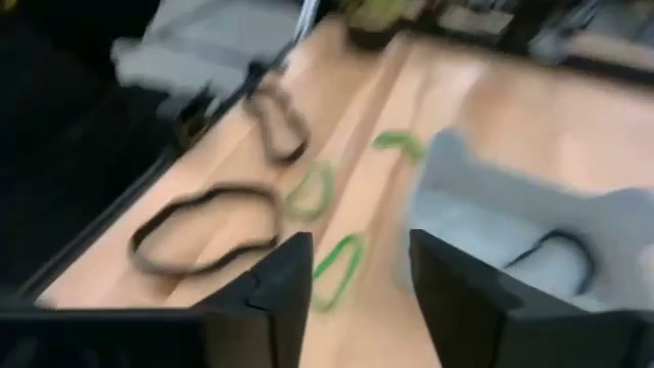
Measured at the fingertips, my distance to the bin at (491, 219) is 10.7 inches.
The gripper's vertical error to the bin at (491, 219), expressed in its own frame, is 3.7 inches down.
